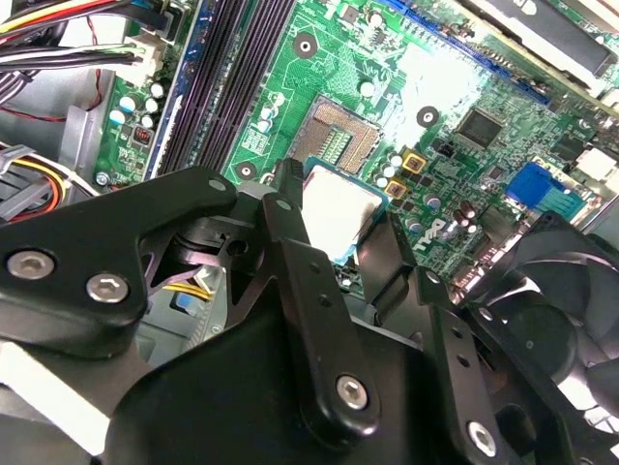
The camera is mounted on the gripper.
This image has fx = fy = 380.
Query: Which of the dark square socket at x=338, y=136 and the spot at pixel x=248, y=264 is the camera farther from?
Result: The dark square socket at x=338, y=136
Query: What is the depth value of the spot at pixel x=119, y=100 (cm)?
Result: 20.2 cm
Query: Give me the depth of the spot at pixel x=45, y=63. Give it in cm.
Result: 14.5 cm
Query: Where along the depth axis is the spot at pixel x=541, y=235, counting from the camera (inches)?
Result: 7.0 in
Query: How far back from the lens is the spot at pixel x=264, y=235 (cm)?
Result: 10.0 cm
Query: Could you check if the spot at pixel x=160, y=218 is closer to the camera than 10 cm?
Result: Yes
